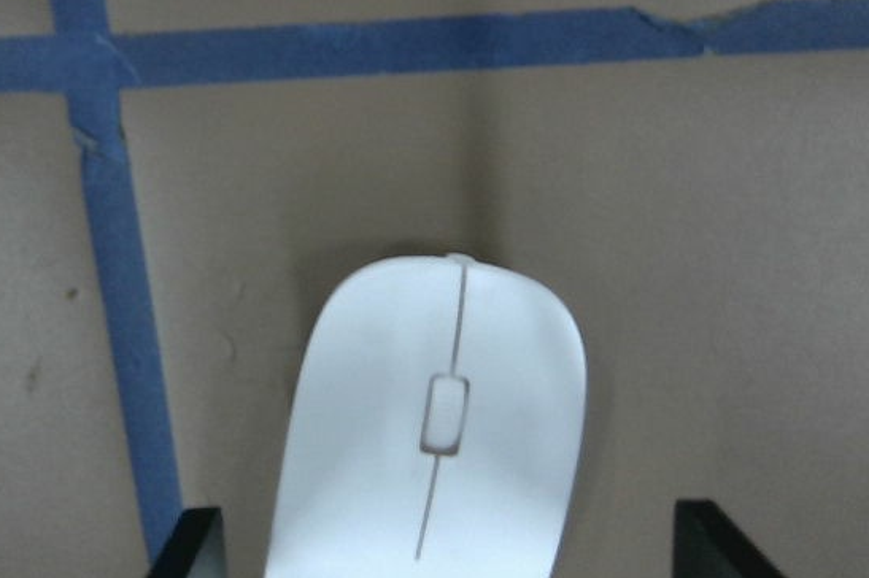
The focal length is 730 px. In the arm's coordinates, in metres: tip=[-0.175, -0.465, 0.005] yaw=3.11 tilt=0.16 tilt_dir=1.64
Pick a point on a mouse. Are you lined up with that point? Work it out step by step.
Mouse: at (426, 461)
Where the gripper would land: (445, 525)
Gap right in the image ≈ -0.004 m
Gap up in the image ≈ 0.022 m
Image right, in the arm's axes = (cos(yaw), sin(yaw)) = (cos(3.11), sin(3.11)) = (-1.000, 0.032)
Image up, in the arm's axes = (-sin(yaw), cos(yaw)) = (-0.032, -1.000)
Move = gap right × image right + gap up × image up = -0.004 × (-1.000, 0.032) + 0.022 × (-0.032, -1.000) = (0.003, -0.022) m
Goal = tip + move = (-0.175, -0.465) + (0.003, -0.022) = (-0.172, -0.487) m
Distance to move = √(0.003² + (-0.022)²) = 0.022 m
Lined up (within 0.02 m)? 0.022 ≥ 0.02, so no
